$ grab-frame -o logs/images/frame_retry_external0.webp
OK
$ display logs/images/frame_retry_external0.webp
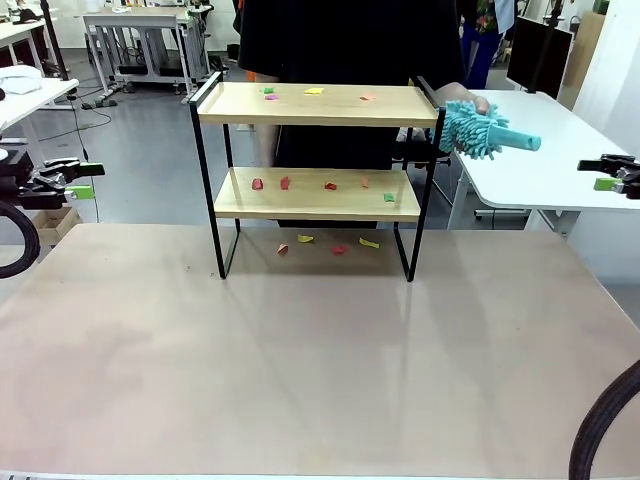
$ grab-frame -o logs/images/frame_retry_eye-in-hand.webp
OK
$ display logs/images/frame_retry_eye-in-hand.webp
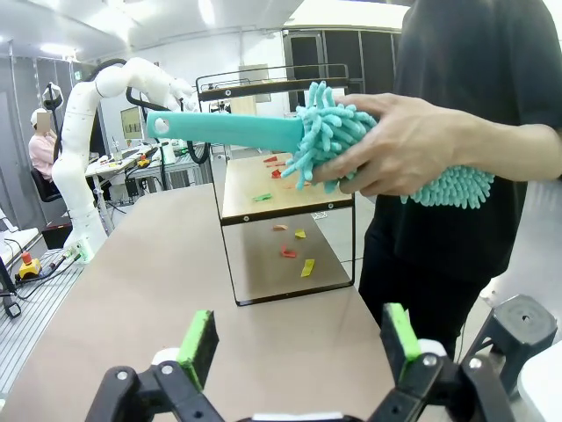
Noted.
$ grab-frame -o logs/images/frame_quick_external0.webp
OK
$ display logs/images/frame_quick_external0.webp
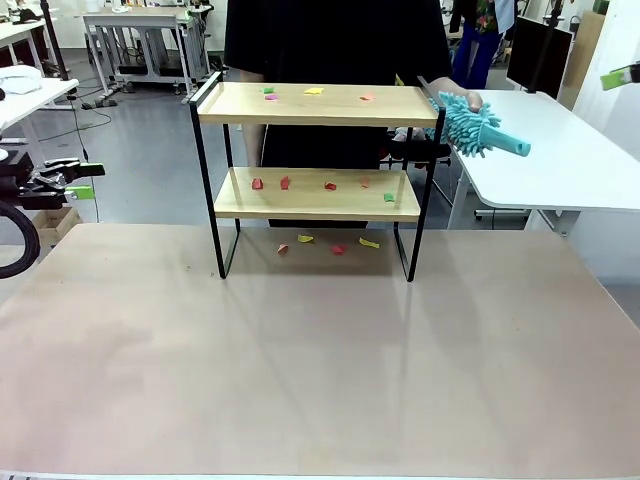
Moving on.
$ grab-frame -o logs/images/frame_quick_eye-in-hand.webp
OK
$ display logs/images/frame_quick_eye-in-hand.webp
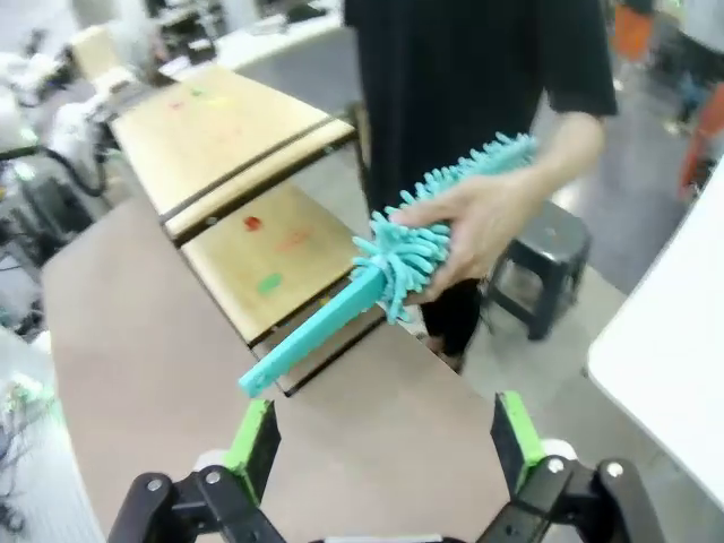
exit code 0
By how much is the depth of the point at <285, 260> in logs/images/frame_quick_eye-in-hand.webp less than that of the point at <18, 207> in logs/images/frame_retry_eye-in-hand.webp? 242 centimetres
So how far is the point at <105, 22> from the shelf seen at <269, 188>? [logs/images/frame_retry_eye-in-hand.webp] 403 centimetres
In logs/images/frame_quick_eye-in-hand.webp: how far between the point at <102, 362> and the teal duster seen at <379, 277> 71 centimetres
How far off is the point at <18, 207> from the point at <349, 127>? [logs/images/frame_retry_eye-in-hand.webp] 412 centimetres
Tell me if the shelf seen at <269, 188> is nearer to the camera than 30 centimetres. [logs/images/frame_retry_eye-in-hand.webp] Nope
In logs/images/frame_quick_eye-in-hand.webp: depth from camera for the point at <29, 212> 204 centimetres
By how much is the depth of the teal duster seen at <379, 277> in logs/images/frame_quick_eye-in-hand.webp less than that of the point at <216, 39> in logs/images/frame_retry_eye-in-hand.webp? 409 centimetres
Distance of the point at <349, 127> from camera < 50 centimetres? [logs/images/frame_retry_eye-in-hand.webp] Yep
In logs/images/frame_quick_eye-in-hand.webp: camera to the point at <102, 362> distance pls 76 centimetres
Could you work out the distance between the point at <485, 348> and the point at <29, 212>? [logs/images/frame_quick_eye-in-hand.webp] 270 centimetres
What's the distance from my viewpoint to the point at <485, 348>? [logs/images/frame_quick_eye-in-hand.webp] 149 centimetres
